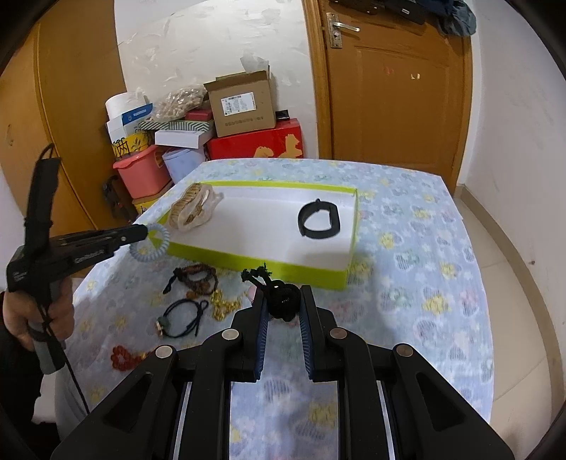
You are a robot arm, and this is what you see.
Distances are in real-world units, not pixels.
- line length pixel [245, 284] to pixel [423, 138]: 117.1 cm.
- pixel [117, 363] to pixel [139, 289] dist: 11.0 cm.
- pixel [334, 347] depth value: 6.9 cm.
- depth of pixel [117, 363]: 15.8 cm.
